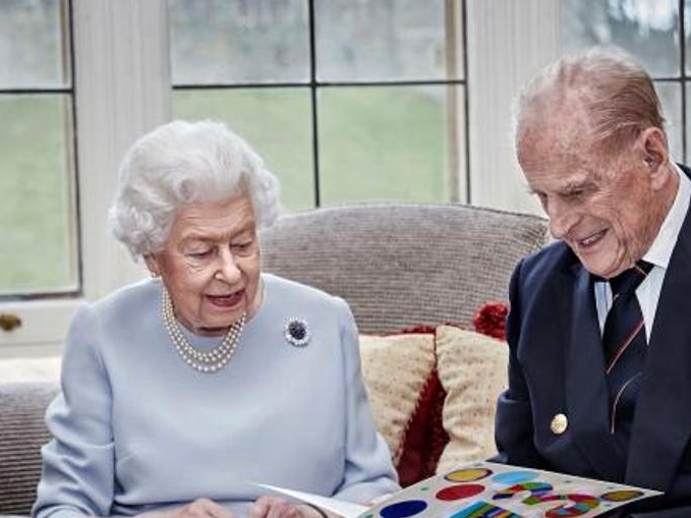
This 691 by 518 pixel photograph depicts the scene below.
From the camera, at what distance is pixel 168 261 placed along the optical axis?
2.52 metres

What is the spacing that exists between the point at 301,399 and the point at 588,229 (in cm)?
55

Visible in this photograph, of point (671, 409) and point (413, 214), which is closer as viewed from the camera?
point (671, 409)

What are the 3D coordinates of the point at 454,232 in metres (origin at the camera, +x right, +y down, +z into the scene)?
(0.20, -0.05, 3.12)

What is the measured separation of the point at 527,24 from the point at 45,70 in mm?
1080

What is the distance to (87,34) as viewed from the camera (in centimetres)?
368

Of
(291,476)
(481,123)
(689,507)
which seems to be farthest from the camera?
(481,123)

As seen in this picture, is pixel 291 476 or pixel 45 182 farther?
pixel 45 182

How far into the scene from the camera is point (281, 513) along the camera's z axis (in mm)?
2385

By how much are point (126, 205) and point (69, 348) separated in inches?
9.4

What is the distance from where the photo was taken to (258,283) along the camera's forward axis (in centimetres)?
259

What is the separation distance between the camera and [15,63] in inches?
146

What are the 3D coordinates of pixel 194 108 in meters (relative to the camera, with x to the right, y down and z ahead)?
(-0.34, -0.34, 3.79)

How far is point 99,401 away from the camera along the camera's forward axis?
2513mm

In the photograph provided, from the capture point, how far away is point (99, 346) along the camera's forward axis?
8.32 feet

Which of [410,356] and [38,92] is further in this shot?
[38,92]

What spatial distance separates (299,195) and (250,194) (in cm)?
129

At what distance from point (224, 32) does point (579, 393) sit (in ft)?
5.84

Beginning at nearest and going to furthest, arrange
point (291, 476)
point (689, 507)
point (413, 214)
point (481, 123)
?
point (689, 507), point (291, 476), point (413, 214), point (481, 123)

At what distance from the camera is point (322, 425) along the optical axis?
2512 millimetres

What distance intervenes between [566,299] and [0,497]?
1045 millimetres

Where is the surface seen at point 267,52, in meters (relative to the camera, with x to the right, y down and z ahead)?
(-0.18, -0.47, 3.79)

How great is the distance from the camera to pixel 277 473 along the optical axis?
2483 millimetres
